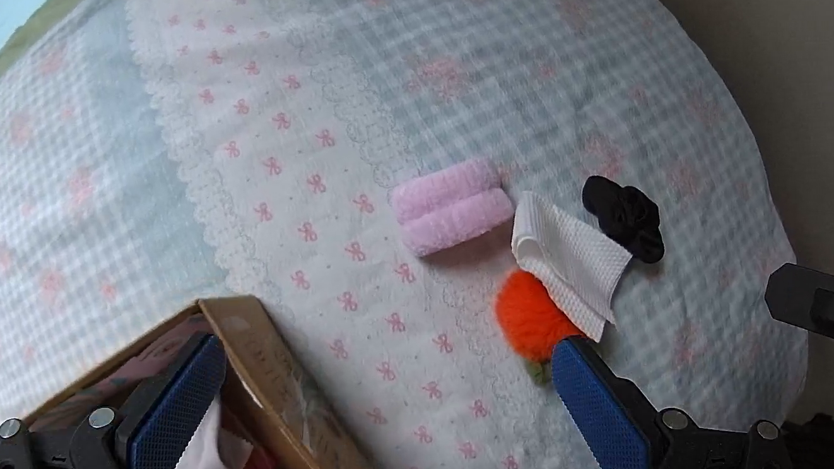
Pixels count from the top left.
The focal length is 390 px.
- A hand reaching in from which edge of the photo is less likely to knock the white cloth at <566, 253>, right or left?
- left
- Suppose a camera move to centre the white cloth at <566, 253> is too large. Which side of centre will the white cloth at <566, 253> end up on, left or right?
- left
